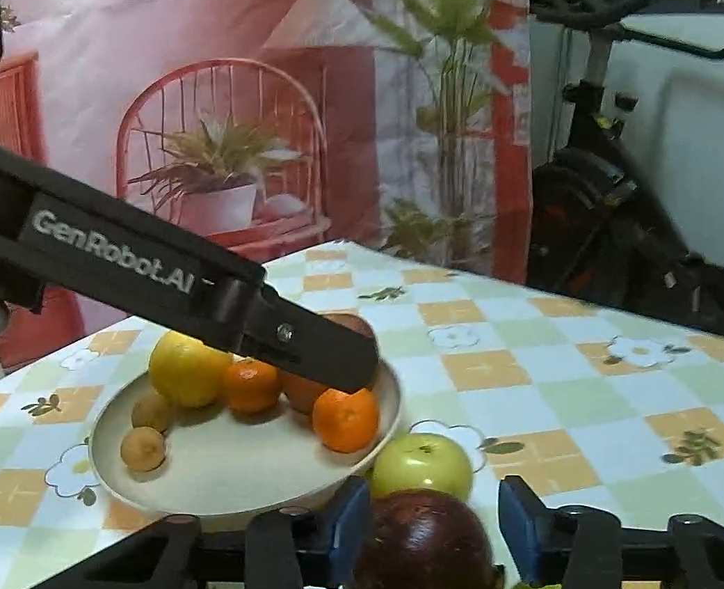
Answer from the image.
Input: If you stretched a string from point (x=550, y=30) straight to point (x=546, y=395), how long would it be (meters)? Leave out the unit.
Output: 1.470
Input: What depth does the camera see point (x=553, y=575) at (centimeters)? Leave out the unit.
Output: 8.4
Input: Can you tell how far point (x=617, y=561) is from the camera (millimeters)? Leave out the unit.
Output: 67
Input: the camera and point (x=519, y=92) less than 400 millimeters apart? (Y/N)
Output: N
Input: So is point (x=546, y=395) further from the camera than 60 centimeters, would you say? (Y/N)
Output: N
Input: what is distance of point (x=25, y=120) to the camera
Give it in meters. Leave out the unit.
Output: 0.744
